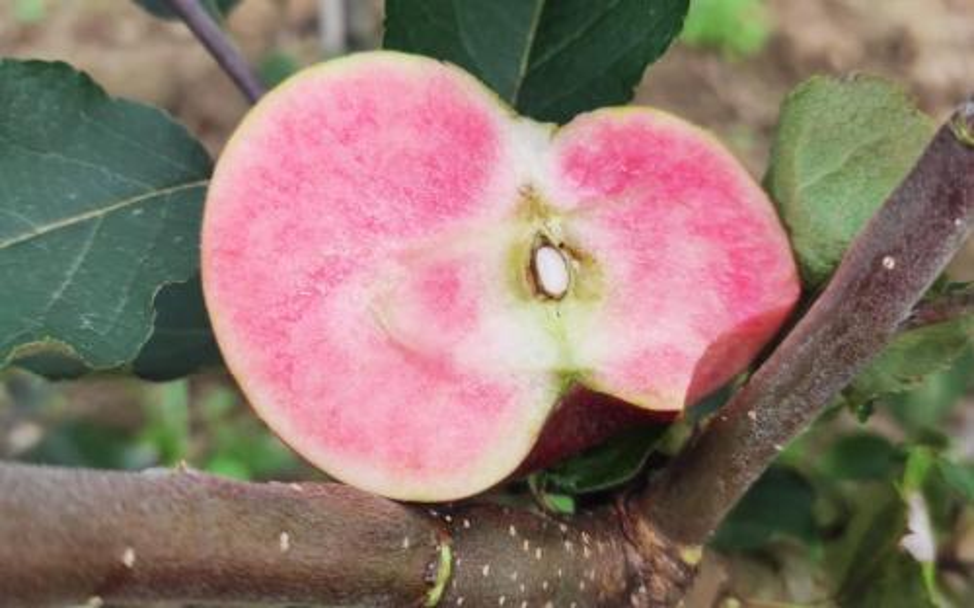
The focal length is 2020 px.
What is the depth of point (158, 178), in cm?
25.8
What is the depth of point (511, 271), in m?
0.234
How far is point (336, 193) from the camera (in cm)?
22.3
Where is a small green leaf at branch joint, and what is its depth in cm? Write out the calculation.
Location: (840, 162)
Opposite edges: (803, 279), (877, 78)
Apparent size = √((877 - 803)² + (279 - 78)²) = 214 px
True size ≈ 2.6 cm
Depth = focal length · true size / apparent size = 2020 · 2.6 / 214 = 24.5 cm
